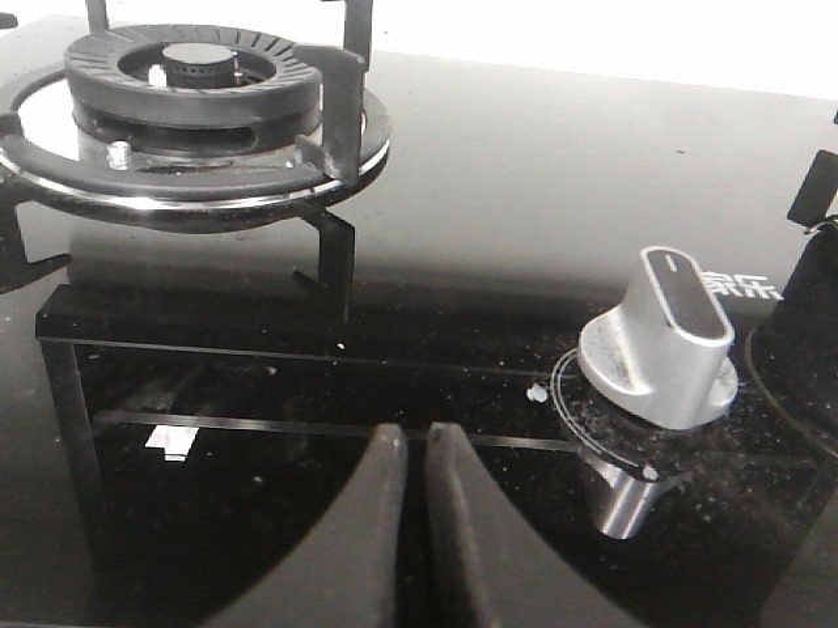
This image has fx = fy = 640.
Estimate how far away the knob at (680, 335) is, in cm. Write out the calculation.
True size ≈ 3.8 cm
Edge pixels: (624, 411), (713, 293)
Size in pixels = sqrt((713 - 624)^2 + (411 - 293)^2) = 148 px
Depth = focal length * true size / size in pixels = 640 * 3.8 / 148 = 16.4 cm
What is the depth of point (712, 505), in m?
0.164
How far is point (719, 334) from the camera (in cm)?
15.6
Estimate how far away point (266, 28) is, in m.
0.531
